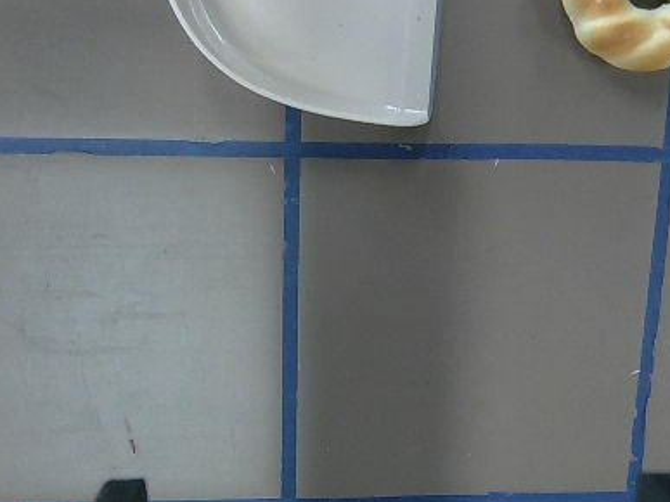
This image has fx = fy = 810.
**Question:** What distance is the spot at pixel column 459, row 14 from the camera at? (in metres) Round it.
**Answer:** I'd estimate 0.49 m.

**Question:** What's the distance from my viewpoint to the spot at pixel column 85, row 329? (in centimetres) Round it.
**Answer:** The spot at pixel column 85, row 329 sits about 51 cm away.

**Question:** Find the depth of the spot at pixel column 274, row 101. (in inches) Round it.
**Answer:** It's roughly 19 in from the lens.

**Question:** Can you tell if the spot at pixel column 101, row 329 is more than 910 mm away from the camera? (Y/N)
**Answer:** N

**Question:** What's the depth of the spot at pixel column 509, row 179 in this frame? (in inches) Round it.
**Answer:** Depth: 20 in.

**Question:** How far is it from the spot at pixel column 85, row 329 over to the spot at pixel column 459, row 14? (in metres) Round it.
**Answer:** Best guess: 0.30 m.

